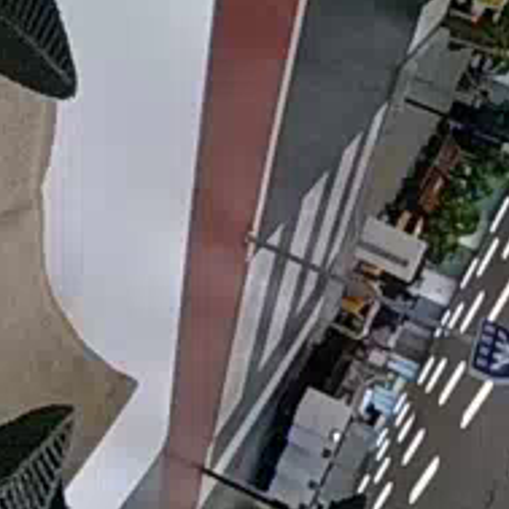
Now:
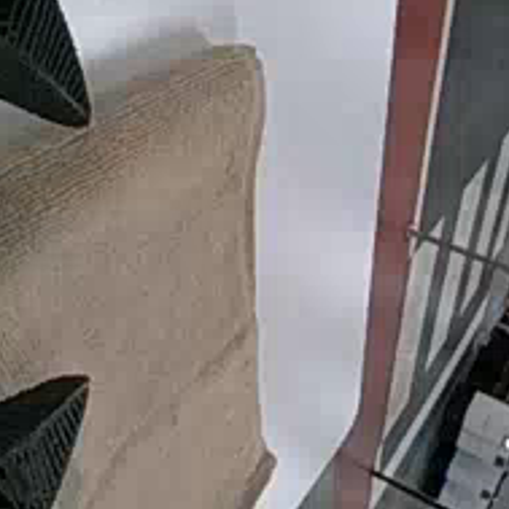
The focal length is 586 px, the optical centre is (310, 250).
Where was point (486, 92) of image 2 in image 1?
[328, 109]
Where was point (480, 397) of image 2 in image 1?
[311, 393]
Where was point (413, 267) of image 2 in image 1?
[251, 270]
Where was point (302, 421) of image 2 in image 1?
[107, 454]
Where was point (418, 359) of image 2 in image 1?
[253, 358]
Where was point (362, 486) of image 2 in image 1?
[191, 484]
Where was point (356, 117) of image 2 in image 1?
[161, 199]
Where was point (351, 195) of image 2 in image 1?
[157, 260]
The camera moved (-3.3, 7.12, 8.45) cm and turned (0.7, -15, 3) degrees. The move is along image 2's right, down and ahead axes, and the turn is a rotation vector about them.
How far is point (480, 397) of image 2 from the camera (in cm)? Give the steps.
In image 1: (311, 393)
Lens distortion: small
Corrected for the turn = (311, 393) rotated by (-0.7, 15, -3) degrees = (476, 402)
Shift in y = 402 - 397 = 5 px, too small to triangulate
Depth ≈ 818.0 cm
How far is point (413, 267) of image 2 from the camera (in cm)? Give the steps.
In image 1: (251, 270)
Lens distortion: small
Corrected for the turn = (251, 270) rotated by (-0.7, 15, -3) degrees = (407, 276)
Shift in y = 276 - 267 = 9 px, too small to triangulate
Depth ≈ 408.6 cm
